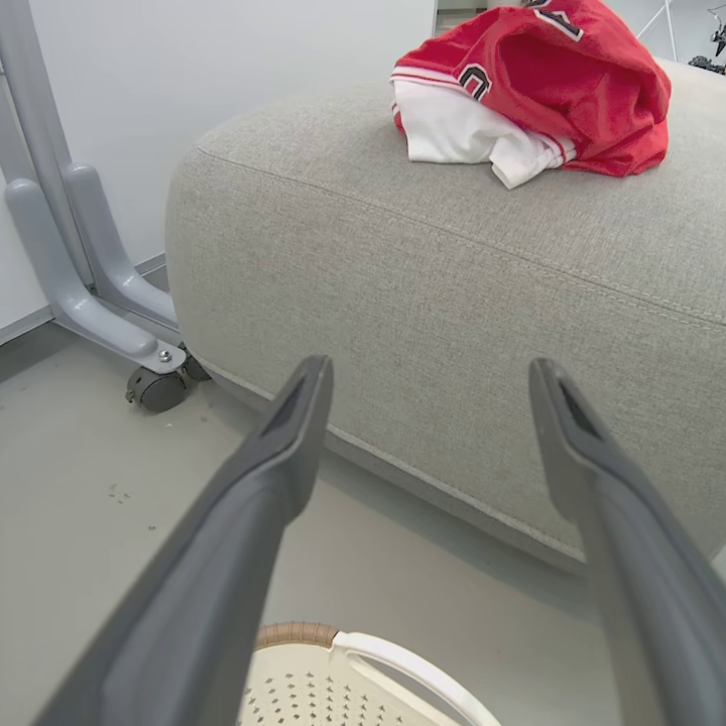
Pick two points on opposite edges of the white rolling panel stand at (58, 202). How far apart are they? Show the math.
Real span ≈ 10.6 cm
Edges: (15, 224), (100, 182)
Span in pixels = √((100 − 15)² + (224 − 182)²) = 95 px
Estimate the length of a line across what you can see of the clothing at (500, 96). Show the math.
Real span ≈ 19.4 cm
Edges: (393, 108), (666, 78)
Span in pixels = √((666 − 393)² + (108 − 78)²) = 275 px
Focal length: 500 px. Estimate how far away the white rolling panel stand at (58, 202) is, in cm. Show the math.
Distance from the camera = focal length × real span ÷ span in pixels = 500 × 10.6 ÷ 95 = 55.8 cm
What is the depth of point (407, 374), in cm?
37.0
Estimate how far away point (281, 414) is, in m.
0.09
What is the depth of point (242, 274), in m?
0.41
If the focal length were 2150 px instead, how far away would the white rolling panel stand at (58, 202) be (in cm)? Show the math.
Distance from the camera = focal length × real span ÷ span in pixels = 2150 × 10.6 ÷ 95 = 239.9 cm
